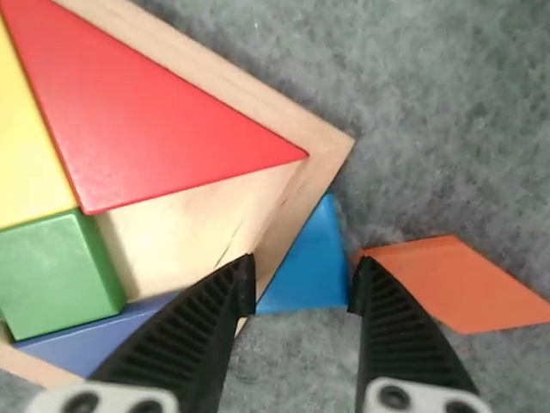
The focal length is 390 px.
**What's the distance between the orange parallelogram near (451, 279) and the small light blue triangle near (311, 268) in cm? Round it.**
5 cm

**Work out how far the small light blue triangle near (311, 268) is from the camera's viewpoint. Use cm. Round it.**
12 cm

**I need to know if the orange parallelogram near (451, 279) is closer than 8 cm to the camera.**
No

**Now determine: pixel (248, 397) or pixel (26, 263), which is farther from the camera?**
Pixel (248, 397)

**Is pixel (58, 89) at less than 20 cm from the camera?**
Yes

